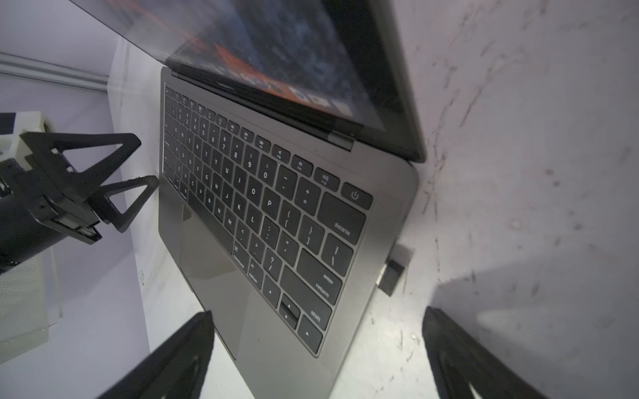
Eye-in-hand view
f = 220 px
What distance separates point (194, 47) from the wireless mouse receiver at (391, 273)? The distance is about 144 millimeters.
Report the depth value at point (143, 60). It's roughly 316 millimeters from the lens.
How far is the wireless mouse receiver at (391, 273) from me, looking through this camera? The depth is 107 millimeters.
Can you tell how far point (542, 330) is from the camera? About 76 millimeters.
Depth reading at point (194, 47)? Its depth is about 115 millimeters.
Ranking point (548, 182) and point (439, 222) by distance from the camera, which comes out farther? point (439, 222)
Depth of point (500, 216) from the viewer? Around 80 millimeters.
